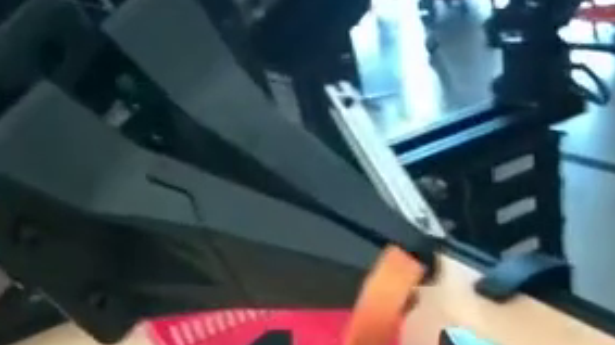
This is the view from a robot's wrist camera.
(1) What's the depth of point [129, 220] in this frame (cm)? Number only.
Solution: 12.5
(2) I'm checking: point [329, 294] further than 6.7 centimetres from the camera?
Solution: Yes.
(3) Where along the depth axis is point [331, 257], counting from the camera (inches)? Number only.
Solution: 4.5
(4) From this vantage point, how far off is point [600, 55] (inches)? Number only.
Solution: 147.6
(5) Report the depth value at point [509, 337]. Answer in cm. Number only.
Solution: 37.8
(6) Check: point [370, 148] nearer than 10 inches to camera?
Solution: No.
